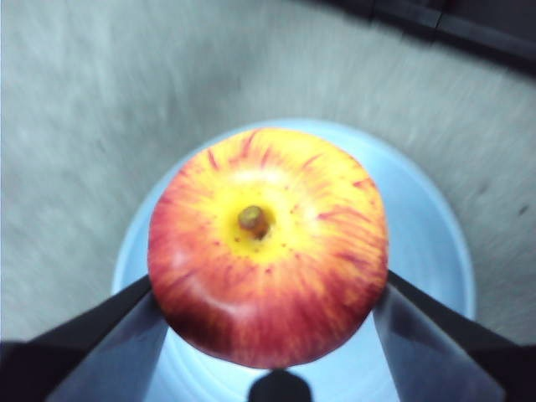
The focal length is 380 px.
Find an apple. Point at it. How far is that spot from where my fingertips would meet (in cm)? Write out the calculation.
Where the fingertips would meet: pixel (274, 272), depth: about 13.4 cm
Apple: pixel (269, 232), depth: about 9.6 cm
Forward = object depth - fingertip depth = 9.6 - 13.4 = -3.8 cm
Right of the fingertips: about -0.1 cm
Down from the fingertips: about -1.8 cm
Total distance = sqrt(forward^2 + right^2 + down^2) = sqrt((-3.8)^2 + (-0.1)^2 + (-1.8)^2) = 4.2 cm
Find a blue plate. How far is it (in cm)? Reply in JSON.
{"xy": [429, 255], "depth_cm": 22.0}
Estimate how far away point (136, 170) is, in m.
0.286
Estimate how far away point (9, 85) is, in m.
0.351
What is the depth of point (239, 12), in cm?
32.6
